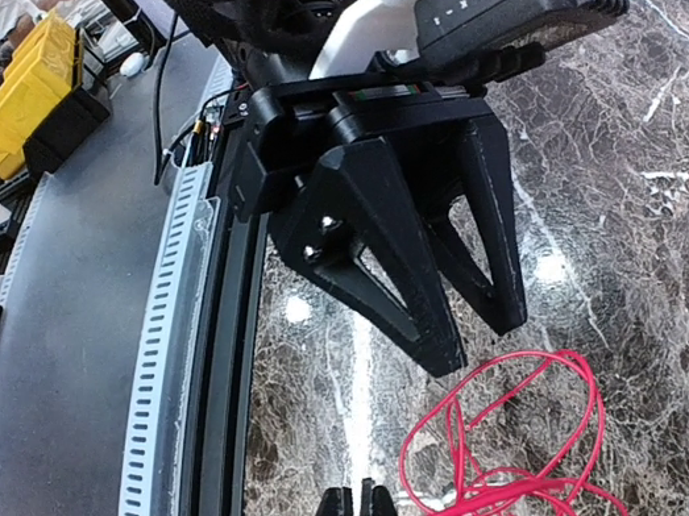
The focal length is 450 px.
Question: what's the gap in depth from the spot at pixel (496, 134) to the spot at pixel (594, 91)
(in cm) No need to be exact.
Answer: about 16 cm

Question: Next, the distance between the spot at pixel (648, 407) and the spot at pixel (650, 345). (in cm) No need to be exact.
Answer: about 4 cm

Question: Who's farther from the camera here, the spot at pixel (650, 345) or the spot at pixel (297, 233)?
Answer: the spot at pixel (650, 345)

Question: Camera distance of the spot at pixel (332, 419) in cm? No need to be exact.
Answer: about 28 cm

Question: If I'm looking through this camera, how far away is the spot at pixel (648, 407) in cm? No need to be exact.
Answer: about 21 cm

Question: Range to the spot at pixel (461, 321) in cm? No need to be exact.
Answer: about 28 cm

